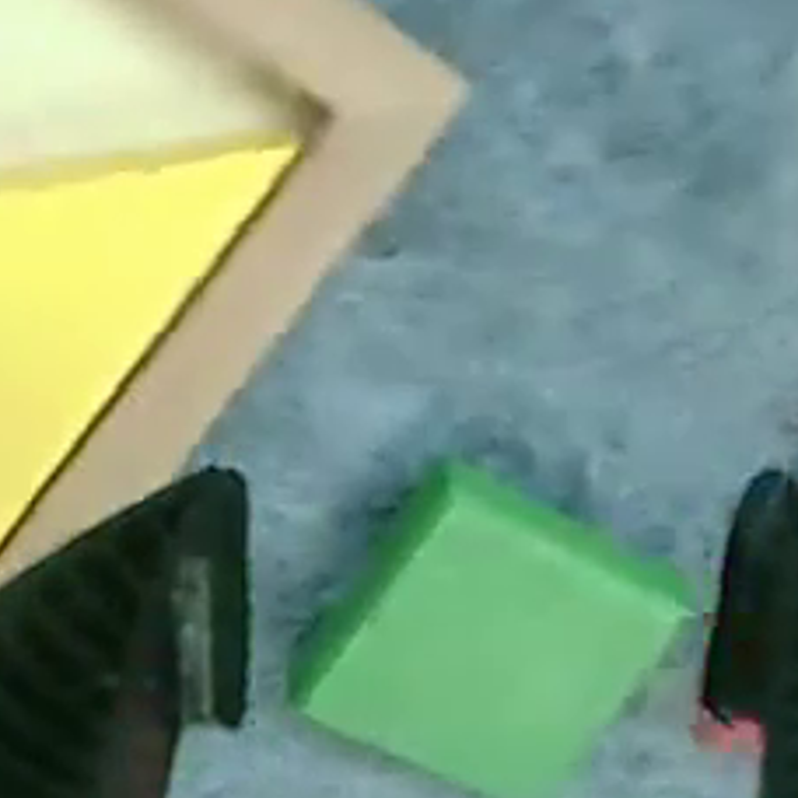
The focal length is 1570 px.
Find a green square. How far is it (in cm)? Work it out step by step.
Pixel: (502, 631)
Endpoints: (360, 578), (619, 709)
Size in pixels = √((619 - 360)² + (709 - 578)²) = 290 px
True size ≈ 3.5 cm
Distance = focal length × true size / size in pixels = 1570 × 3.5 / 290 = 18.9 cm
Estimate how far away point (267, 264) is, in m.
0.169
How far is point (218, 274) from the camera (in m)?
0.169
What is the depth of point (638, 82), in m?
0.172
